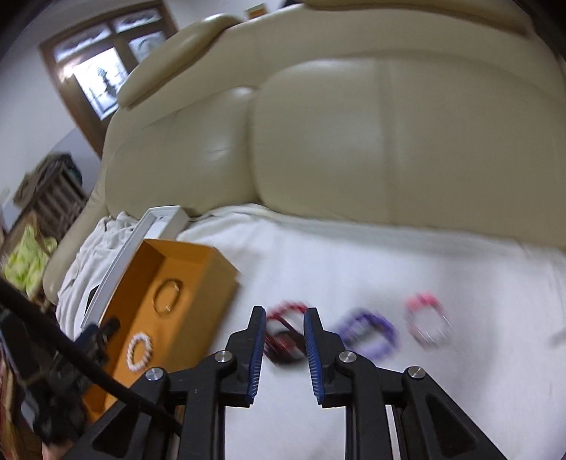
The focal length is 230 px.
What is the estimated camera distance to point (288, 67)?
1.235 ft

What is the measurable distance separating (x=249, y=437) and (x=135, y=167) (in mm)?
700

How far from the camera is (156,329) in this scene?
0.950 feet

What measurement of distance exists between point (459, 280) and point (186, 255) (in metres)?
0.38

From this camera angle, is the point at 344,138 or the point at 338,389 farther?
the point at 344,138

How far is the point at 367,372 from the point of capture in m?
0.06

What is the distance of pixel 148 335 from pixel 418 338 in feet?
1.22

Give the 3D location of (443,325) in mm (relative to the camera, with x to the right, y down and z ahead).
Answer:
(169, 94, 180)

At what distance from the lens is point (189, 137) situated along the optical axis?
45.1 centimetres

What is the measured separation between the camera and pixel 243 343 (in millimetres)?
85

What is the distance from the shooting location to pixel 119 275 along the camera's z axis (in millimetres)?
421

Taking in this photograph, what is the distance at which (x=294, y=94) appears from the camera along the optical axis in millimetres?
322

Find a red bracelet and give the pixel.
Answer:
[284,332]

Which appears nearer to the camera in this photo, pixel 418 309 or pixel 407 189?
pixel 418 309

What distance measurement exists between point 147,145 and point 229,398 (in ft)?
2.20

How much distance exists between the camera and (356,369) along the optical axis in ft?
0.21

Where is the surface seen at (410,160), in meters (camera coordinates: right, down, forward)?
(0.155, -0.089, 0.242)

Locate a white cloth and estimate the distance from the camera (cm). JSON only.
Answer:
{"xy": [353, 259], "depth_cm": 27.7}

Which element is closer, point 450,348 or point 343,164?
point 450,348
